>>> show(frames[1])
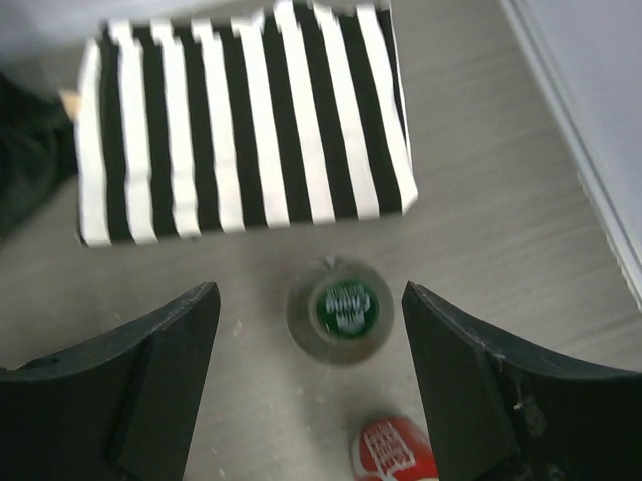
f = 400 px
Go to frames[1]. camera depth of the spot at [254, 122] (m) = 0.348
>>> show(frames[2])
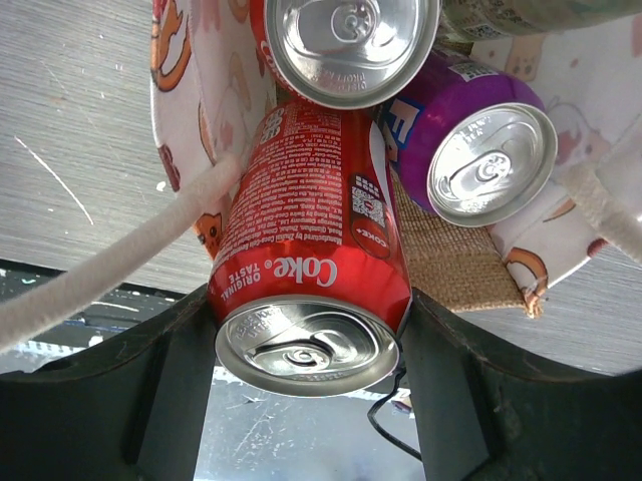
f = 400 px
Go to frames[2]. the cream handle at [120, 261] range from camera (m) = 0.100
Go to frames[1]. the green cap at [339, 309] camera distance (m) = 0.164
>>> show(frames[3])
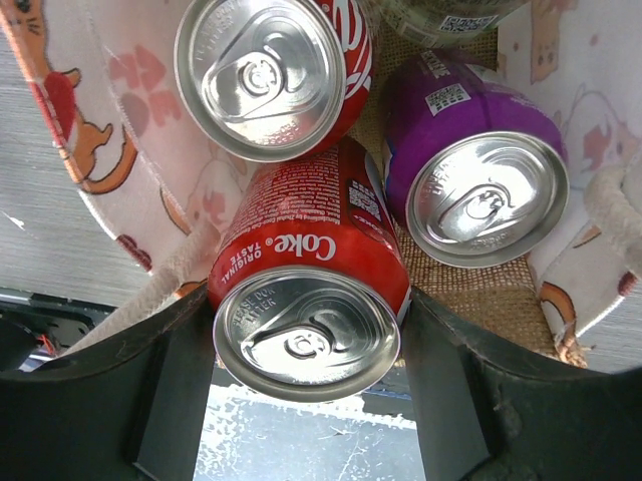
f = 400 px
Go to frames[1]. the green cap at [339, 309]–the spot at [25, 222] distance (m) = 0.318
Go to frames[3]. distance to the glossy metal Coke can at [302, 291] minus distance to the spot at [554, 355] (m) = -0.026
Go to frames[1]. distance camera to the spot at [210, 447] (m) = 0.310
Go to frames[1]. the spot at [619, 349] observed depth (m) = 0.322
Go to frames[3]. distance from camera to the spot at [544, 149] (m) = 0.127
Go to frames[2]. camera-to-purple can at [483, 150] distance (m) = 0.155
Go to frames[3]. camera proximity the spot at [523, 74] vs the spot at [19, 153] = spot at [523, 74]
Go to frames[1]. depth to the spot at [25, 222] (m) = 0.339
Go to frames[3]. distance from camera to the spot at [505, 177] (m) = 0.133
